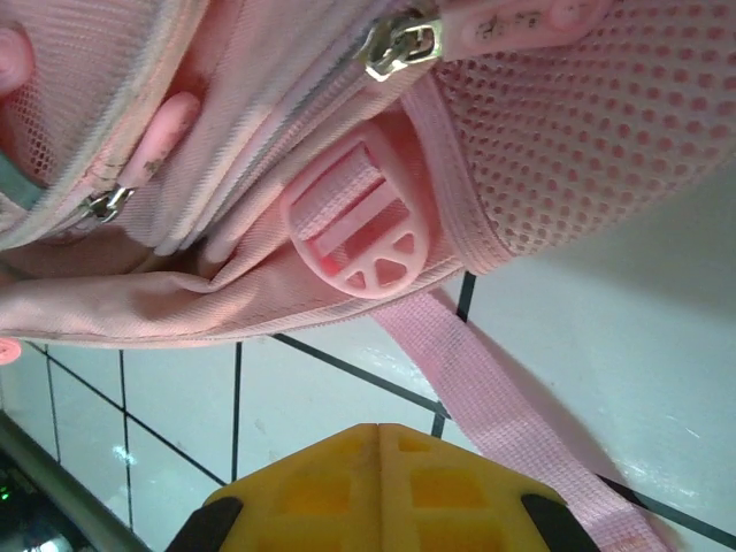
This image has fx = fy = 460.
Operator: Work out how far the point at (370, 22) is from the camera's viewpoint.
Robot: 3 inches
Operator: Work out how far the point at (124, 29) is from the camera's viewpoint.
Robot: 4 inches
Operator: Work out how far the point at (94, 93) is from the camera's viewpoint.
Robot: 5 inches
